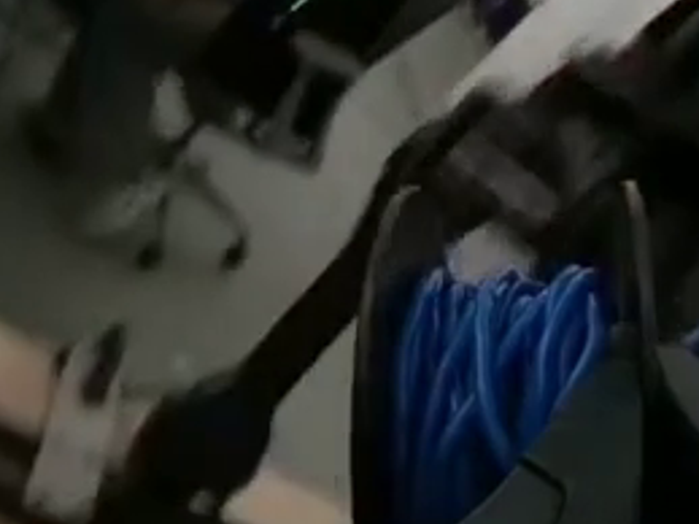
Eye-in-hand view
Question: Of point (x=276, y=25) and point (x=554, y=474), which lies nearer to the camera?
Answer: Point (x=554, y=474) is in front.

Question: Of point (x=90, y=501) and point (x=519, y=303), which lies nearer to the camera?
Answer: Point (x=519, y=303) is in front.

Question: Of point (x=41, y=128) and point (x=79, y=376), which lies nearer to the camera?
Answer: Point (x=79, y=376) is in front.

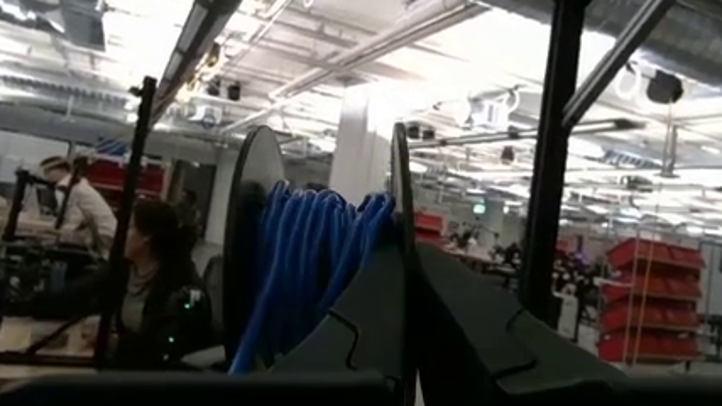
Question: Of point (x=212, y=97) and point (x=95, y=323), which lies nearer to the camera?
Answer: Point (x=95, y=323) is in front.

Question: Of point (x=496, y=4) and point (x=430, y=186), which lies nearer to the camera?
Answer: Point (x=496, y=4) is in front.

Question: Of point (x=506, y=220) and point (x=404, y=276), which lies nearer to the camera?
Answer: Point (x=404, y=276) is in front.

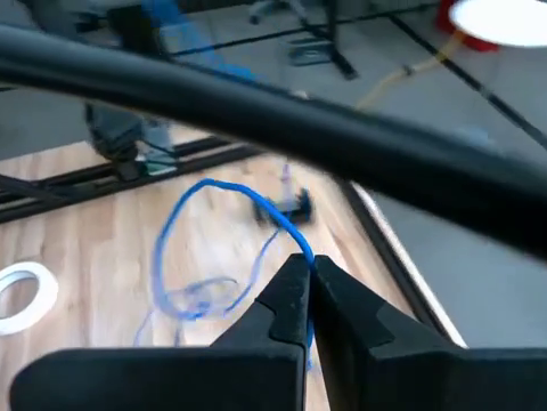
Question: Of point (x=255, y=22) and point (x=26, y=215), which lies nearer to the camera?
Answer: Point (x=26, y=215) is in front.

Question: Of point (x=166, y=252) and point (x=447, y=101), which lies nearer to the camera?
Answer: Point (x=166, y=252) is in front.

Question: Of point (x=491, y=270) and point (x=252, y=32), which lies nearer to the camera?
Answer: Point (x=491, y=270) is in front.

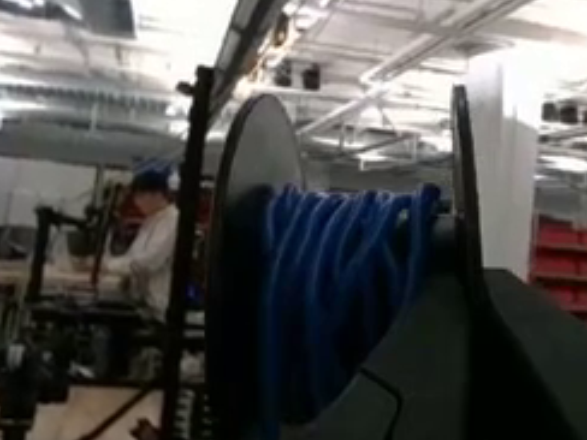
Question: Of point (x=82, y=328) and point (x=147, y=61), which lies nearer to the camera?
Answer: Point (x=82, y=328) is in front.

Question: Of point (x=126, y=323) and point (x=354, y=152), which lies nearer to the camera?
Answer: Point (x=126, y=323) is in front.

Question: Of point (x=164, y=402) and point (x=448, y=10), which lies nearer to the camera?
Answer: Point (x=164, y=402) is in front.

